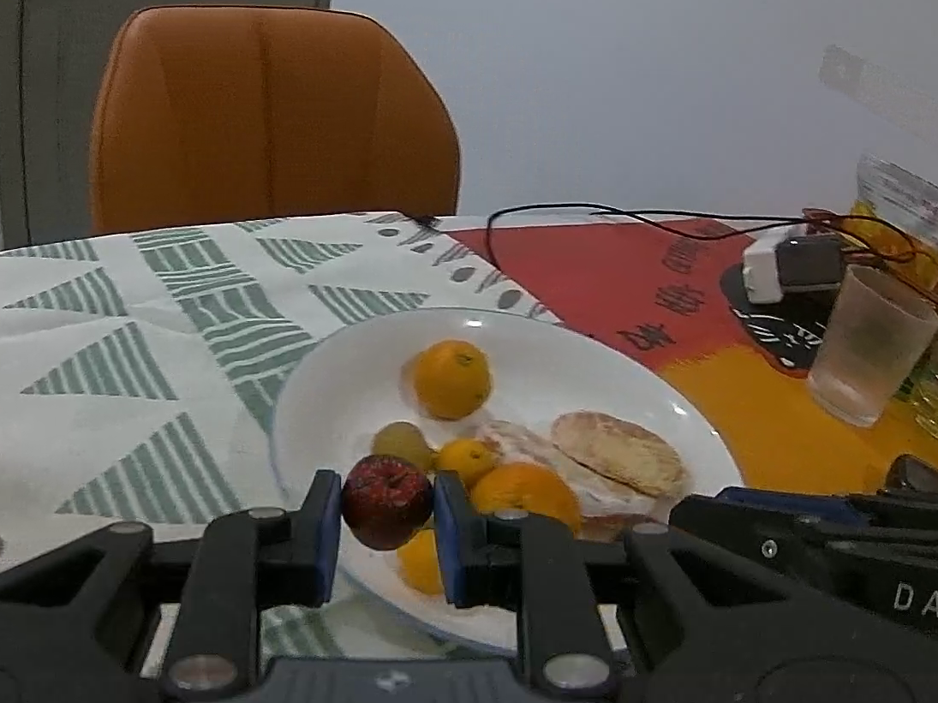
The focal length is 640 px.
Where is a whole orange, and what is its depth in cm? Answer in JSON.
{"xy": [527, 487], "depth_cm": 22.9}
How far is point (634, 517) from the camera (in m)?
0.254
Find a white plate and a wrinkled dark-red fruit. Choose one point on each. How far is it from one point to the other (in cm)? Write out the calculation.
White plate: pixel (342, 395), depth ≈ 28.8 cm
Wrinkled dark-red fruit: pixel (389, 498), depth ≈ 14.1 cm
Difference in the image plane ≈ 2.4 cm
Depth difference = 28.8 - 14.1 = 14.7 cm
Straight-line distance = sqrt(difference in the image plane^2 + depth difference^2) = sqrt(2.4^2 + 14.7^2) = 14.9 cm
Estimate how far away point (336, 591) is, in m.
0.221
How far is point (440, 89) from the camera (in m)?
1.289
